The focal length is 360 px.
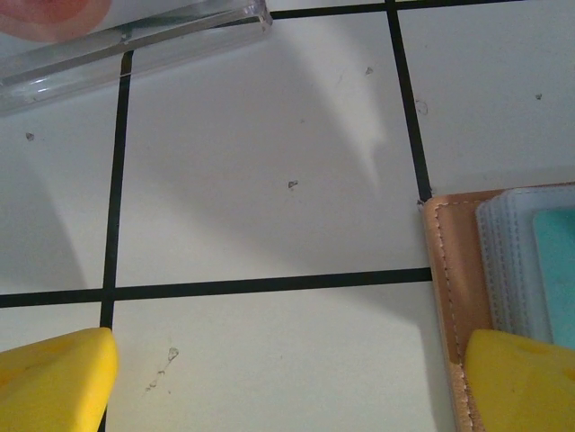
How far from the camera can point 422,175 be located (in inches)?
4.48

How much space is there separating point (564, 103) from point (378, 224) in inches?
3.05

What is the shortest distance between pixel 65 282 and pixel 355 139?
10.3 cm

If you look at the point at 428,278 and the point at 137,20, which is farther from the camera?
the point at 137,20

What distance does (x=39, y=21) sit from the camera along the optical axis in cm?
11.5

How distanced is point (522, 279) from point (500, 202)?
2.2 cm

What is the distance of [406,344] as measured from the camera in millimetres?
100

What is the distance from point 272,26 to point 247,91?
2.9cm

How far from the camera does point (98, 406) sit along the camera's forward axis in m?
0.087

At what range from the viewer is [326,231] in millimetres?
110

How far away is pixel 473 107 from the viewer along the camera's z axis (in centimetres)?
12.0

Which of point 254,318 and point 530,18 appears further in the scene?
point 530,18

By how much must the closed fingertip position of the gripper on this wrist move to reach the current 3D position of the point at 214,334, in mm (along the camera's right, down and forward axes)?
(-22, 0, 9)

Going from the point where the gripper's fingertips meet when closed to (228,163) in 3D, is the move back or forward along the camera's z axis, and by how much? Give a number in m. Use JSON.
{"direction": "forward", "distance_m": 0.024}

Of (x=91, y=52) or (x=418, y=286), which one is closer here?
(x=418, y=286)

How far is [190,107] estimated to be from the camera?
12.4cm

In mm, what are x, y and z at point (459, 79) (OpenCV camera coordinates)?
(61, -48, 123)

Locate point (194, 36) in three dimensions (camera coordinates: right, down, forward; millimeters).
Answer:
(-34, -67, 130)

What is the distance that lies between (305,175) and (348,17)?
0.215 ft

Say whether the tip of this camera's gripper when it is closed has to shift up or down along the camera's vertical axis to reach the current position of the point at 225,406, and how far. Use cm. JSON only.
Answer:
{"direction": "down", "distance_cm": 1.8}

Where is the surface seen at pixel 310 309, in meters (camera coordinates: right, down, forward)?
(0.007, 0.027, 0.104)

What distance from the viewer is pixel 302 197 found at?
0.113 meters

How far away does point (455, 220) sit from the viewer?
0.352 feet

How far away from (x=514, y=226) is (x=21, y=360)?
4.87 inches

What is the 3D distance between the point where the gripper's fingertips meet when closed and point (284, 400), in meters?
0.017
